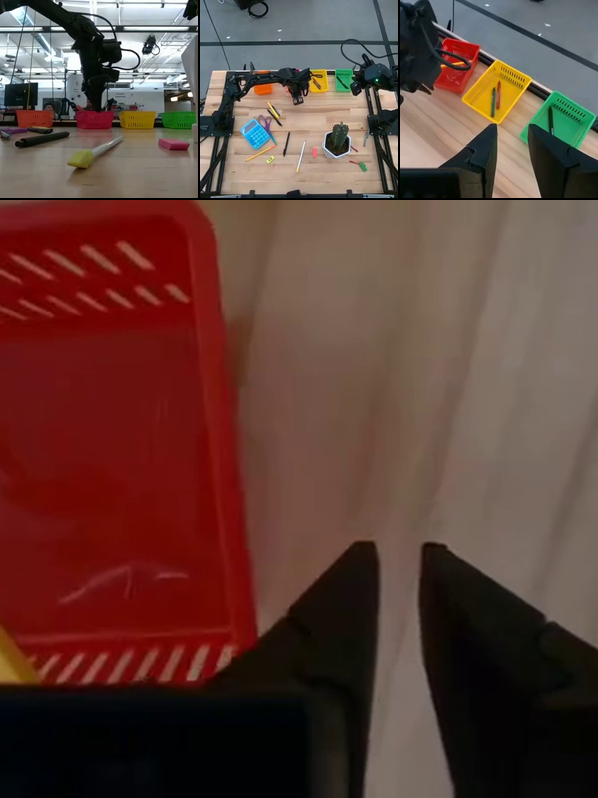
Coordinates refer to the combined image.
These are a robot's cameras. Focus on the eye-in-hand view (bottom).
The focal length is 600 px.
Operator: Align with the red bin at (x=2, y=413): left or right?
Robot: left
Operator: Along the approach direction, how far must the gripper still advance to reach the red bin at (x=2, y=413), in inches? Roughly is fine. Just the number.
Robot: 2
